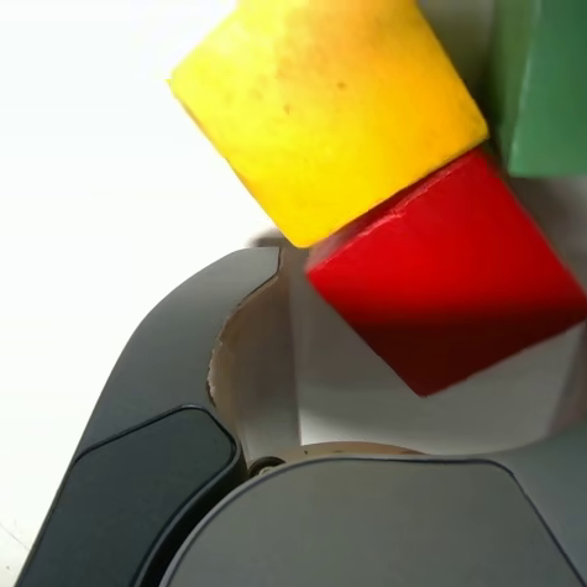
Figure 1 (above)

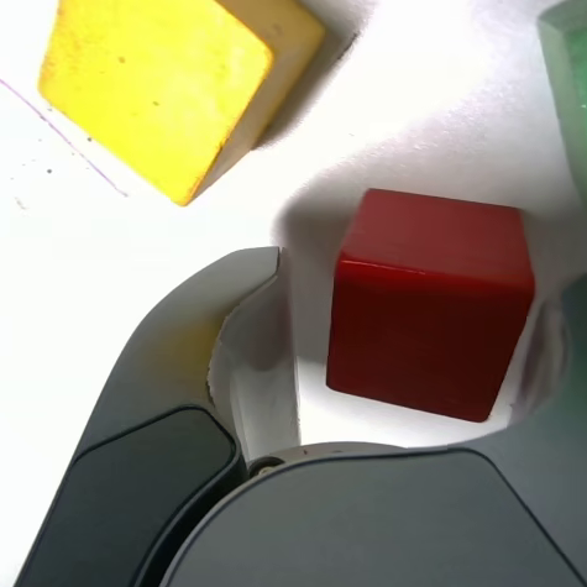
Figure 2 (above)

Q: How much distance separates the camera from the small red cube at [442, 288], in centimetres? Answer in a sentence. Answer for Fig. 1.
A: The small red cube at [442, 288] lies at roughly 9.8 centimeters from the camera.
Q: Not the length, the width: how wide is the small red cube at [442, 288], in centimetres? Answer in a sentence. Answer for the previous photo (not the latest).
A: A gripper closing on the small red cube at [442, 288] needs an opening of about 4.1 centimeters.
